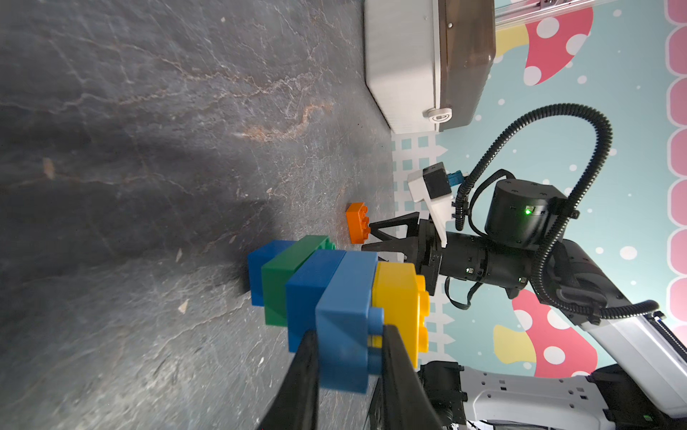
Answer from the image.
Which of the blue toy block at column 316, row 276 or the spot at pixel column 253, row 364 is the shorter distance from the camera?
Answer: blue toy block at column 316, row 276
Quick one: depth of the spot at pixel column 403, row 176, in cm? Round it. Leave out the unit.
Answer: 75
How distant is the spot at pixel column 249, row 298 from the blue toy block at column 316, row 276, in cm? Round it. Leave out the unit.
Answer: 7
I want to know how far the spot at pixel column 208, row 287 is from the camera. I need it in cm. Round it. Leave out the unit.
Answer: 13
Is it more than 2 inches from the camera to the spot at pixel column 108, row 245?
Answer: Yes.
